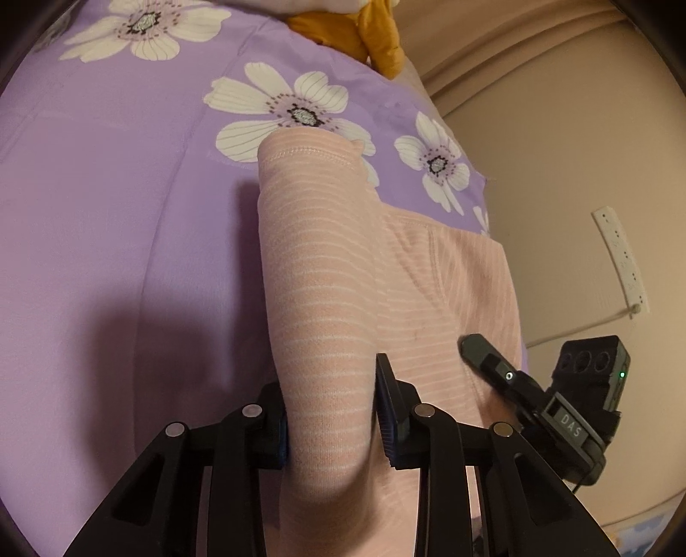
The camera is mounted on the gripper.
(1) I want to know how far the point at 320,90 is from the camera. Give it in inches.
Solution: Roughly 12 in.
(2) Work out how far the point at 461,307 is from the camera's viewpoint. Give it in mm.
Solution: Roughly 156 mm.
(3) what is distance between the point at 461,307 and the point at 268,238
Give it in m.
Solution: Roughly 0.12 m.
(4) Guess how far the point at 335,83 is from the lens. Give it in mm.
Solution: Roughly 307 mm.
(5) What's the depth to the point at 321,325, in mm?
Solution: Roughly 83 mm.
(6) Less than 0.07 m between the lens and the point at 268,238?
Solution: No.
